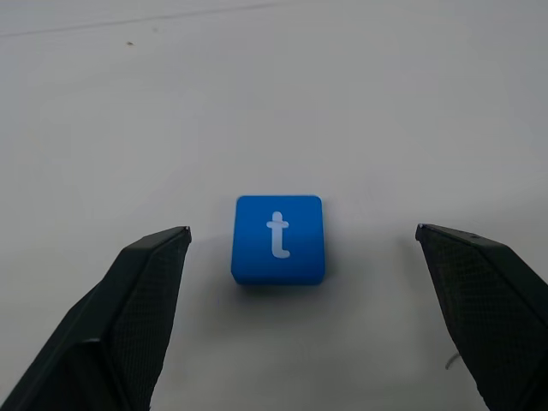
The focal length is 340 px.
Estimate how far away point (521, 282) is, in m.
0.065
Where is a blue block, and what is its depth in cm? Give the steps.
Position in the image: (278, 250)
Endpoints: (234, 240), (323, 240)
Size in the image = 323 - 234 = 89 px
Real size ~ 3.2 cm
Depth = focal length * real size / size in the image = 340 * 3.2 / 89 = 12.2 cm
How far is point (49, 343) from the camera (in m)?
0.058
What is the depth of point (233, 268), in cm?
11.6
